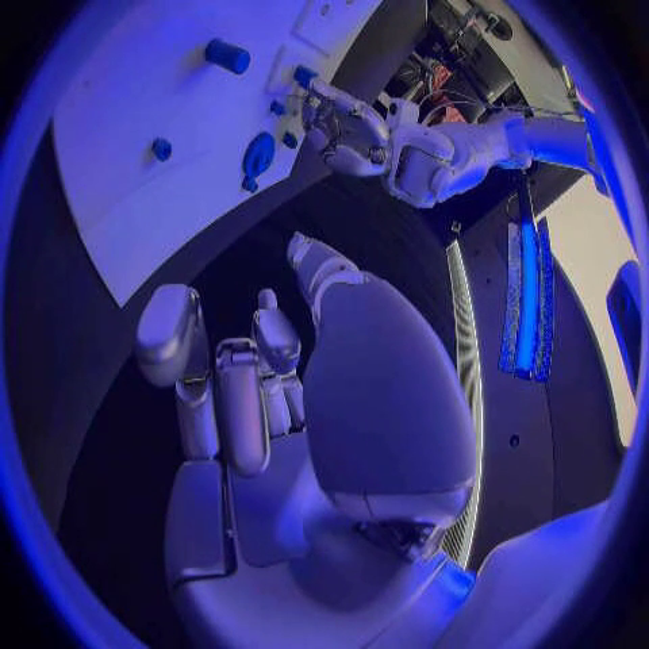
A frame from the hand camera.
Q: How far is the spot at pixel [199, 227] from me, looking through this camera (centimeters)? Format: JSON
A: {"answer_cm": 22.4}
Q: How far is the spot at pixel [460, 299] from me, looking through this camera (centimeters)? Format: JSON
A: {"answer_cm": 155.1}
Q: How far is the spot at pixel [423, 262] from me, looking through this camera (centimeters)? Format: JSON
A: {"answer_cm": 147.9}
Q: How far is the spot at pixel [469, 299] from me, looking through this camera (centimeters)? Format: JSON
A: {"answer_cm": 145.0}
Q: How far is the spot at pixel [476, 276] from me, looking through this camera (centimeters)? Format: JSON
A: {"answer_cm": 149.4}
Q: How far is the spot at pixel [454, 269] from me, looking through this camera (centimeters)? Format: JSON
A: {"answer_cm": 180.7}
